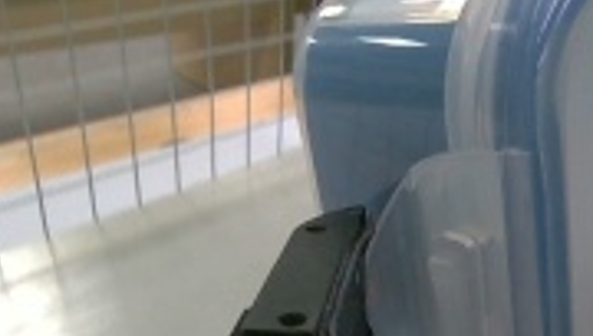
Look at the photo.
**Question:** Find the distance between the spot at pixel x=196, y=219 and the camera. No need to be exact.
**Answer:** The camera is 42cm from the spot at pixel x=196, y=219.

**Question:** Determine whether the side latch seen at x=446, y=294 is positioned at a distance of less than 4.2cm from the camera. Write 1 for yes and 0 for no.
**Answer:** 0

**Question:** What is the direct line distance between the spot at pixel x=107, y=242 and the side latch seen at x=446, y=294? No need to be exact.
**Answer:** Approximately 32cm.

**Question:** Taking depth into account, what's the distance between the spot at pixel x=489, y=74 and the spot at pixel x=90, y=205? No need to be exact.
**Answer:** Roughly 38cm.

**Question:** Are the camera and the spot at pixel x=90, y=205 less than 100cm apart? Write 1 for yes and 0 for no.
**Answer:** 1

